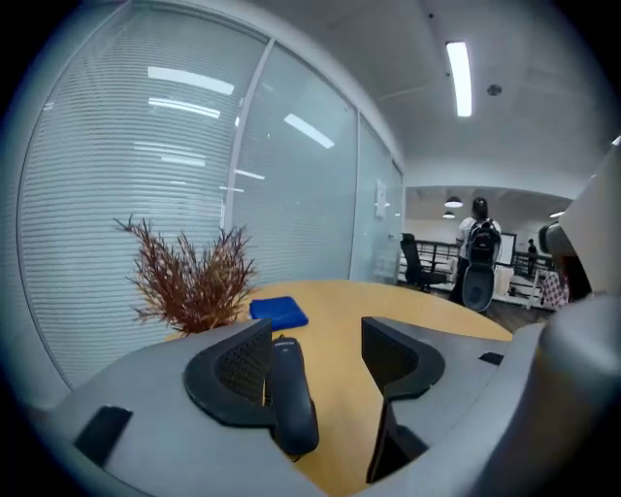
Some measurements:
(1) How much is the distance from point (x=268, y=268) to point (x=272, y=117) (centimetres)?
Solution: Around 81 cm, point to point.
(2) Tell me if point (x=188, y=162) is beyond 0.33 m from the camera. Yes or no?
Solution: Yes.
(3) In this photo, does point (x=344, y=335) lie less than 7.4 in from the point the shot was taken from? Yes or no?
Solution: No.
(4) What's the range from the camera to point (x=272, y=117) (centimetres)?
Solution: About 62 cm from the camera.
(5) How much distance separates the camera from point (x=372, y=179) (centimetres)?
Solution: It's roughly 148 cm from the lens.
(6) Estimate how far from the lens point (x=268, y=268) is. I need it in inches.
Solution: The camera is 29 in from point (x=268, y=268).
